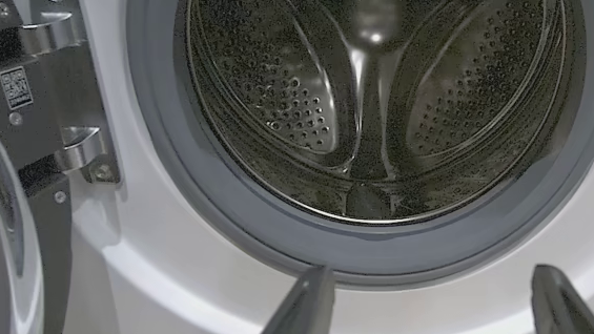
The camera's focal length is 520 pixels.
camera-to-spot at pixel column 166, row 9 distance: 35 centimetres
depth reading for the spot at pixel column 500, row 312: 42 centimetres
depth to the spot at pixel column 198, row 314: 45 centimetres
